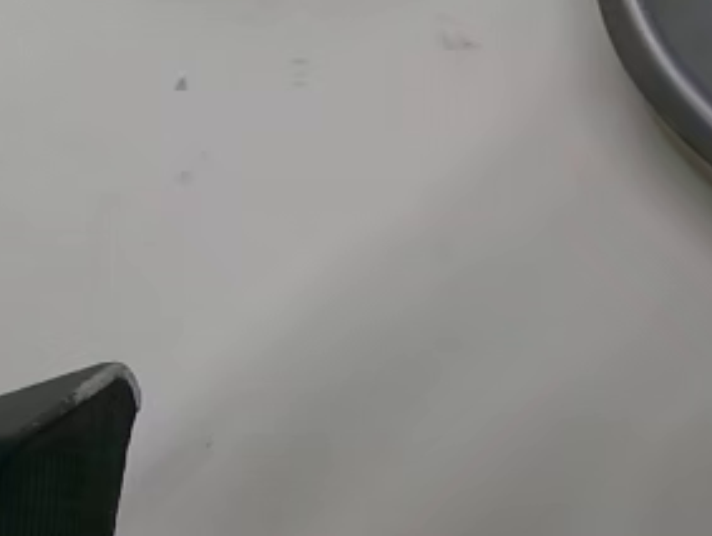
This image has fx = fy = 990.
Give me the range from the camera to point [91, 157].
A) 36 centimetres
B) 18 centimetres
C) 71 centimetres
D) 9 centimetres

B)

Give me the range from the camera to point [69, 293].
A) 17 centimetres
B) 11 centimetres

A)

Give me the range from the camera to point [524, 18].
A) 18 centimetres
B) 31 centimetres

A)

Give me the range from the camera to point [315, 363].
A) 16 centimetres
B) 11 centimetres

A)

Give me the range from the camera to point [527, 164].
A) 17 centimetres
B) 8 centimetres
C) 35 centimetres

A)

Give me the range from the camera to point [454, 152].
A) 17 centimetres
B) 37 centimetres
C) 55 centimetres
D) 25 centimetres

A)

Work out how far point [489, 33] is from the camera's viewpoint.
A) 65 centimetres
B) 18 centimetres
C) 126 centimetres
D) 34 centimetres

B)

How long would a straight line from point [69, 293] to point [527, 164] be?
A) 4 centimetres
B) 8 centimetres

B)

